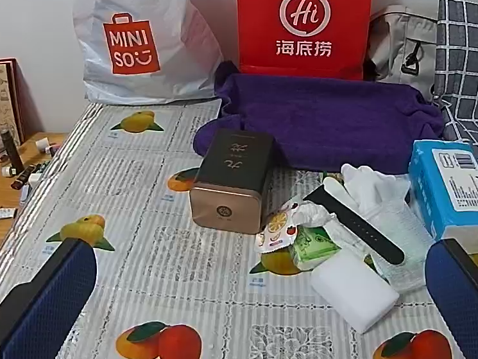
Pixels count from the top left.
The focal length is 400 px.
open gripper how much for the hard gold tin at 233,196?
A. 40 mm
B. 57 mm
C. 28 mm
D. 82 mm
D.
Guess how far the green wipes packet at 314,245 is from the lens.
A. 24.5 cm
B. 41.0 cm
B.
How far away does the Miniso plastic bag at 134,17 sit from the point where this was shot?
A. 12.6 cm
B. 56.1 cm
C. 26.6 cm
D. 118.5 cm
B.
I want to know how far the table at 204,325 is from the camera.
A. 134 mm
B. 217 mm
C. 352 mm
C.
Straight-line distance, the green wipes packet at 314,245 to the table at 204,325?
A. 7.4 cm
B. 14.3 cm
B.
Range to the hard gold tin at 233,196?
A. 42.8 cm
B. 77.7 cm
A.
